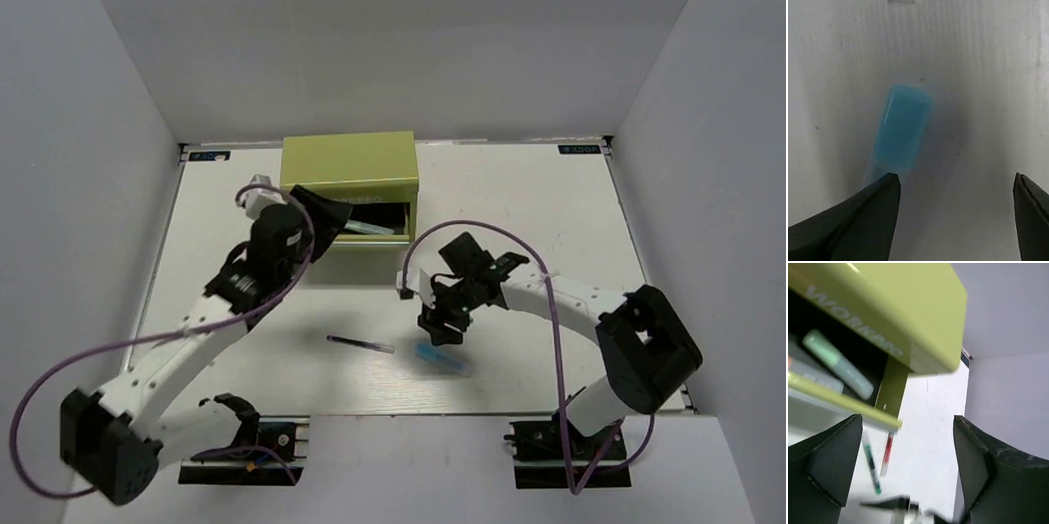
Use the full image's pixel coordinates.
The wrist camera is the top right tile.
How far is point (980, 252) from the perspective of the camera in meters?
0.201

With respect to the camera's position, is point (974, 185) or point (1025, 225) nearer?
point (1025, 225)

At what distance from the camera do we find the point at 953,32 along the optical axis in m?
0.179

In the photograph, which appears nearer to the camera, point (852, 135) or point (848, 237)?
point (848, 237)

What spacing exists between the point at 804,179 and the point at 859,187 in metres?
0.036

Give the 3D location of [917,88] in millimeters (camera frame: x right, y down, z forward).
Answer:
(0, -23, 190)

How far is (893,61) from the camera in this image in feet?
0.625

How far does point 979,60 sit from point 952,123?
3.7 cm

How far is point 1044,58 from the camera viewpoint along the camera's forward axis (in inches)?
6.69

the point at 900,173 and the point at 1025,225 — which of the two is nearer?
the point at 1025,225

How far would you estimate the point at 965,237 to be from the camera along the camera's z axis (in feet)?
0.661

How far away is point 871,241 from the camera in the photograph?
11.1 centimetres

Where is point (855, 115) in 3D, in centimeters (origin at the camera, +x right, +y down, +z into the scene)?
(-3.5, -0.8, 20.3)

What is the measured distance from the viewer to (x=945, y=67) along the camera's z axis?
184 mm

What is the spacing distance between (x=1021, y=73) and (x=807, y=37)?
120mm

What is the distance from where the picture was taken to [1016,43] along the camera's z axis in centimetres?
17.2

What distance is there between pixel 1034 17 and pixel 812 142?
0.145 metres
